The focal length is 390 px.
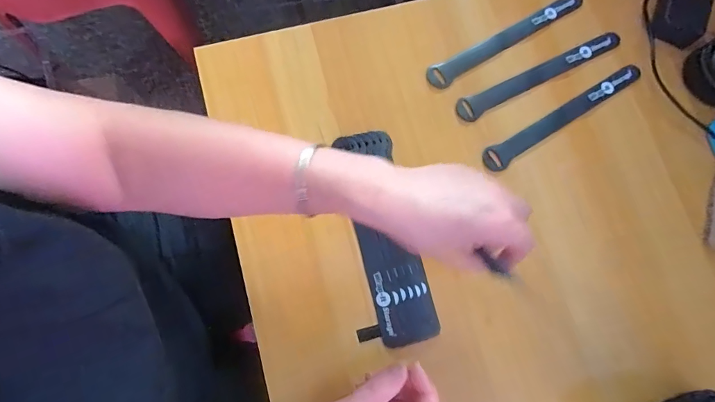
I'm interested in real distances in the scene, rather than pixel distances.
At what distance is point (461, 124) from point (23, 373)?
38.1cm

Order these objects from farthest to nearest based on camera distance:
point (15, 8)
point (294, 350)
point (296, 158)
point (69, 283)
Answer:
point (15, 8) > point (294, 350) > point (296, 158) > point (69, 283)

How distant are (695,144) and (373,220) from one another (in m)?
0.390

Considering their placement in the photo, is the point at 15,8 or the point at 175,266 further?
the point at 15,8

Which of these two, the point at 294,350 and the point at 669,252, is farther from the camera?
the point at 669,252

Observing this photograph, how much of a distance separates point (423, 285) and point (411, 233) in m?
0.115

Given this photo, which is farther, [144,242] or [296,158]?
[144,242]

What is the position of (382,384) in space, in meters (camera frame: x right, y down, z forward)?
(0.018, 0.136, 0.292)

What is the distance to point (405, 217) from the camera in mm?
261

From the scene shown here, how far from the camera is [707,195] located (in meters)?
0.413

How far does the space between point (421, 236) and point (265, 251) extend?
0.559ft

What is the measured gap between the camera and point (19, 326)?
0.184 metres

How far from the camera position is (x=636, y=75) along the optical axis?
435 millimetres

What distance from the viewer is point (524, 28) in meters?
0.434

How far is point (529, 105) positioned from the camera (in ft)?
1.357

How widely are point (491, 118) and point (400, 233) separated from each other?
207mm

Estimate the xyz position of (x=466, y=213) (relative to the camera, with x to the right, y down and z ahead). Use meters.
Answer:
(0.072, 0.008, 0.257)

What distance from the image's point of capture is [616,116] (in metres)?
0.419

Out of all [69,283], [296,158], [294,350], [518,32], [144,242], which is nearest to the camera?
[69,283]

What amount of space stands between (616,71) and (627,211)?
153 mm

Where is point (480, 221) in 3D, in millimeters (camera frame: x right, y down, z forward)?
(80, 13, 257)

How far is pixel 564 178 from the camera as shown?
41.5 cm

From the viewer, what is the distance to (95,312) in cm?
21.0
